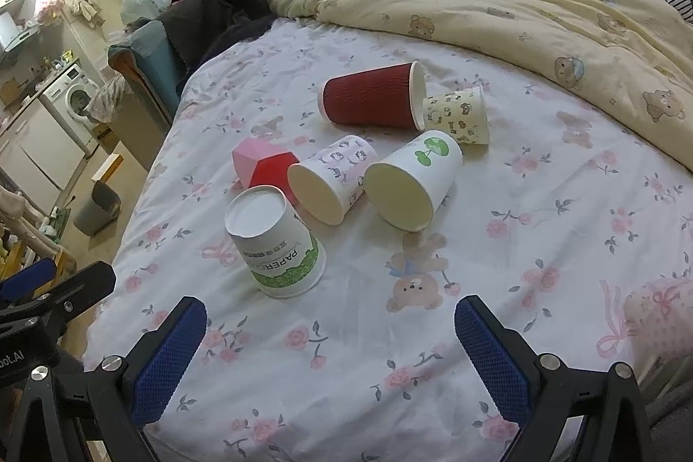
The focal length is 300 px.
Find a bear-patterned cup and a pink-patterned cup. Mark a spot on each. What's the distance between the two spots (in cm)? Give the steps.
Bear-patterned cup: at (457, 115), depth ~ 28.4 cm
Pink-patterned cup: at (335, 182), depth ~ 25.9 cm
Difference across the image ~ 14.9 cm
Depth difference = 28.4 - 25.9 = 2.5 cm
Total distance = sqrt(difference across the image**2 + depth difference**2) = sqrt(14.9**2 + 2.5**2) = 15.1 cm
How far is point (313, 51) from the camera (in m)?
0.58
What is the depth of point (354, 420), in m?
0.17
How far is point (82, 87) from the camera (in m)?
1.90
